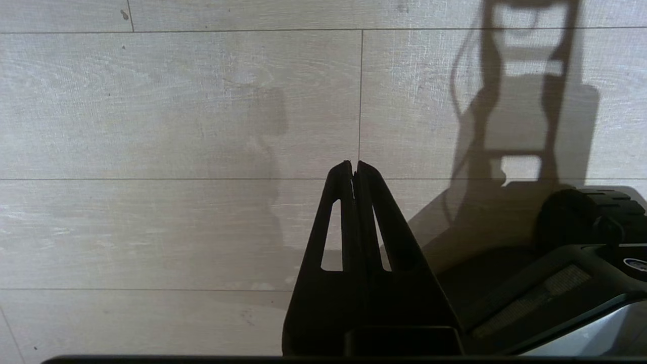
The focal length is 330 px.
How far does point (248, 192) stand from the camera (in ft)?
1.575

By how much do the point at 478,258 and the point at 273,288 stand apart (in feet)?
1.077

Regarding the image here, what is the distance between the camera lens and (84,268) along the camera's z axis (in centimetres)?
53.6

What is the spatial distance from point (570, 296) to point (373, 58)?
0.323 metres

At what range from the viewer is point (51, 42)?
16.23 inches

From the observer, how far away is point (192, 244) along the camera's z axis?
0.514 m

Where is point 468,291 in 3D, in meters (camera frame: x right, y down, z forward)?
(0.191, 0.145, 0.440)

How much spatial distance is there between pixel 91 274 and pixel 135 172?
0.701 ft

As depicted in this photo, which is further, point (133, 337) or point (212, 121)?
point (133, 337)

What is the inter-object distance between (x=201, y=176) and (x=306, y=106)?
182 mm

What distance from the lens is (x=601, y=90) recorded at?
1.382ft

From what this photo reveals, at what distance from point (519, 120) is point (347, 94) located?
23.3cm

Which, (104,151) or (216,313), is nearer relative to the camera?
(104,151)

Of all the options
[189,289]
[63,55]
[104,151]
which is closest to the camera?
[63,55]

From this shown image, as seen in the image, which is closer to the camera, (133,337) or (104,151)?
(104,151)

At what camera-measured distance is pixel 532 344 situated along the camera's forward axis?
27.0 centimetres

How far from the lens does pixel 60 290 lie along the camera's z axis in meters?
0.554

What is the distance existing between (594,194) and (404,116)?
257 mm

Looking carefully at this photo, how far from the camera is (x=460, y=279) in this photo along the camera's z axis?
47.6 cm

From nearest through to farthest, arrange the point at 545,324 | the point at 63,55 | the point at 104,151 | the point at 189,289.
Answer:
the point at 545,324, the point at 63,55, the point at 104,151, the point at 189,289

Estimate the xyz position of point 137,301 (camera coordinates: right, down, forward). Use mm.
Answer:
(-323, 201, 556)

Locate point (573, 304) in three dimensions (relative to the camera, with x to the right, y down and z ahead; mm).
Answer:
(202, 98, 266)

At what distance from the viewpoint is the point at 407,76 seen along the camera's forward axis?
420mm
